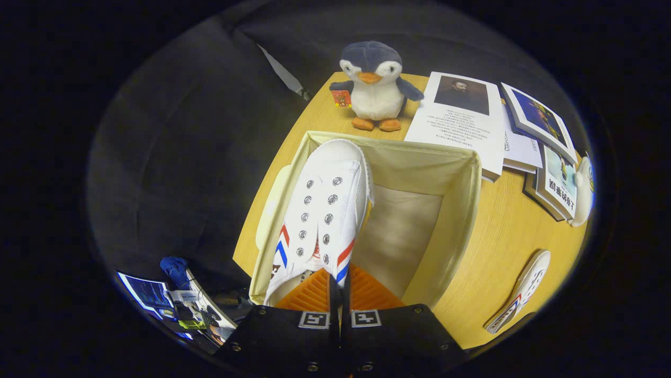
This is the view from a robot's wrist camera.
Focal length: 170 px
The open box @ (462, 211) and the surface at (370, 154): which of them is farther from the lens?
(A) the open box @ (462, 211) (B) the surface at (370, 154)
B
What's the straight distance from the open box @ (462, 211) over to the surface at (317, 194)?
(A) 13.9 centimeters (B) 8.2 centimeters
A
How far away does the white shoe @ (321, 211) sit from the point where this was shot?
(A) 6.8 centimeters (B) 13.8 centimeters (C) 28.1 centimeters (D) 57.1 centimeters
B
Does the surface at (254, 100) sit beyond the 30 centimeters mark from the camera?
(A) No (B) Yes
B
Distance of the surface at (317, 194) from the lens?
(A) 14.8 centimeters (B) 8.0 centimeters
A
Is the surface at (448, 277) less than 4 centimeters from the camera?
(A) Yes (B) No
B
